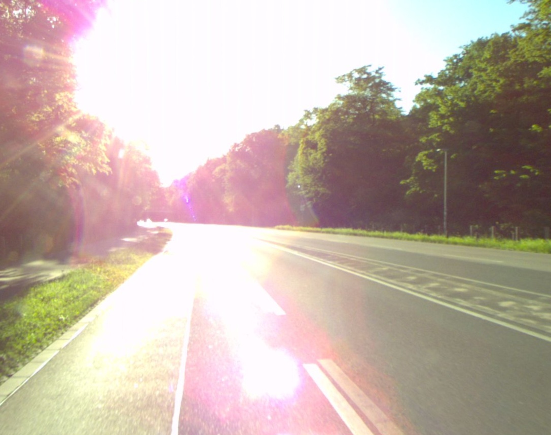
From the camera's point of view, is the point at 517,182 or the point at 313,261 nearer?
the point at 313,261

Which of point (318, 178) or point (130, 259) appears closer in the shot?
point (130, 259)

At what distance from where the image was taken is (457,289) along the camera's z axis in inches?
408

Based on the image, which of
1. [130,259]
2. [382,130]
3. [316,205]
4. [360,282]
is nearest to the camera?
[360,282]

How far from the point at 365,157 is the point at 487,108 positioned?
770 inches

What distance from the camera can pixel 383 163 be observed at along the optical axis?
51806 mm

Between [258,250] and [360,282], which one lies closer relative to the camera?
[360,282]

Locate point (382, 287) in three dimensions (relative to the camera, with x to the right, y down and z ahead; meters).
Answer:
(2.20, 1.54, 10.56)

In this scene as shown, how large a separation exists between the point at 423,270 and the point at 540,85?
2277 cm

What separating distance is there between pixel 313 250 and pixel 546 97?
21.6 meters

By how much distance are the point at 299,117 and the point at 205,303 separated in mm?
67239

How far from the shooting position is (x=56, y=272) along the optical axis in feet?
43.8

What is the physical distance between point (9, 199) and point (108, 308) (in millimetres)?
18250

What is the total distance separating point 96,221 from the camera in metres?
42.8

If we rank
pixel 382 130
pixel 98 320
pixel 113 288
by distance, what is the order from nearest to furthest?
1. pixel 98 320
2. pixel 113 288
3. pixel 382 130

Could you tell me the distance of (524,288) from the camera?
1031 cm

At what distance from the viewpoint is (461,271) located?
13.1 metres

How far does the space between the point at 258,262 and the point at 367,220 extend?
2897 cm

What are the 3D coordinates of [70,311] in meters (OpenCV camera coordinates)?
(-3.80, 1.73, 7.92)

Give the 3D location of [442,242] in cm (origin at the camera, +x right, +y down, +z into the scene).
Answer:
(785, 124, 2439)

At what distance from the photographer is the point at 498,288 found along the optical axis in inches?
408

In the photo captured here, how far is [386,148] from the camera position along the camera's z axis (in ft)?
169

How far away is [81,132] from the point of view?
75.6 ft
